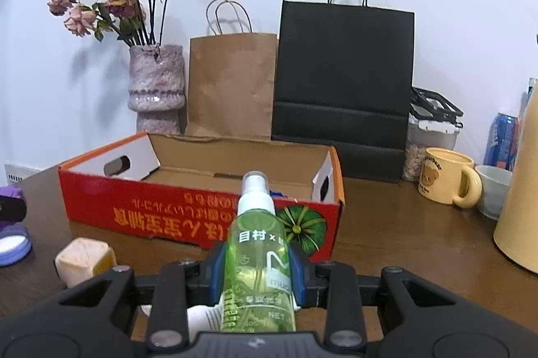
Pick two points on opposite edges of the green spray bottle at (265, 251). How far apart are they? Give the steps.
Actual span ≈ 2.7 cm
Edge pixels: (225, 252), (288, 251)
Apparent span = √((288 - 225)² + (252 - 251)²) = 63 px
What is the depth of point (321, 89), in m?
0.532
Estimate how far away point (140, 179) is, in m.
0.478
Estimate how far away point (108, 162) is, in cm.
41.2
